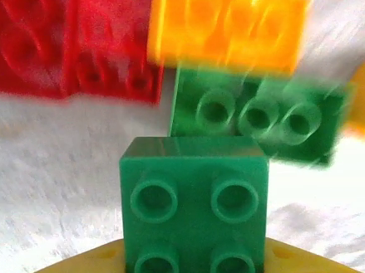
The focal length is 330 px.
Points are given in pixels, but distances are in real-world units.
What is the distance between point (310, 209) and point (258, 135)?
57 millimetres

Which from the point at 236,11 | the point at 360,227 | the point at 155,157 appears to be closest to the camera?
the point at 155,157

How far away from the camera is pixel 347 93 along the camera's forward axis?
114mm

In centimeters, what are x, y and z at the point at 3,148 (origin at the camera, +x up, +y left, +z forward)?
(-0.5, 7.5, 13.8)

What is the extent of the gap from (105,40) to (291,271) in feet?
0.291

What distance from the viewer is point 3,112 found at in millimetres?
134

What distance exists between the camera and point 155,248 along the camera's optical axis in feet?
0.231

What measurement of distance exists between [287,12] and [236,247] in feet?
0.282

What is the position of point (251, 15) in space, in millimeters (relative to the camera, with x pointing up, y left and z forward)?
(41, -23, 110)

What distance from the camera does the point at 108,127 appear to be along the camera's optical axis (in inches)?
5.43

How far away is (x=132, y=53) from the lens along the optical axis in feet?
0.367

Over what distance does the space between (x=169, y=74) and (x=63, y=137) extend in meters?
0.052

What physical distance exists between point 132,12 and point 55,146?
66 millimetres

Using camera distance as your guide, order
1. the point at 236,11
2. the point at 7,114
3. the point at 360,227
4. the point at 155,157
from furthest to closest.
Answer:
the point at 360,227
the point at 7,114
the point at 236,11
the point at 155,157

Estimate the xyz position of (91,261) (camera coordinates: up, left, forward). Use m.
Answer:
(-0.029, 0.021, 0.076)

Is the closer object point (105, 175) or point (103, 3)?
point (103, 3)

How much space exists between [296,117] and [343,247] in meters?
0.079

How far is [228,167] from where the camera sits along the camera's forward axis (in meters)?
0.069

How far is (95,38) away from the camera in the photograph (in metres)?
0.110

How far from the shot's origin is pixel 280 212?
0.151 meters

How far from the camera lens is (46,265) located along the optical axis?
0.152m
